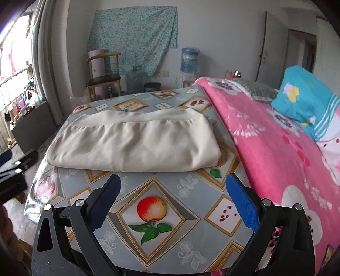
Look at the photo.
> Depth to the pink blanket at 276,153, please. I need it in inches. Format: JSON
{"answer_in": 11.9}
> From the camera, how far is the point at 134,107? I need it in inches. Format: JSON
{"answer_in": 21.1}
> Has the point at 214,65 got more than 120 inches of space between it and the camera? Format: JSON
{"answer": false}
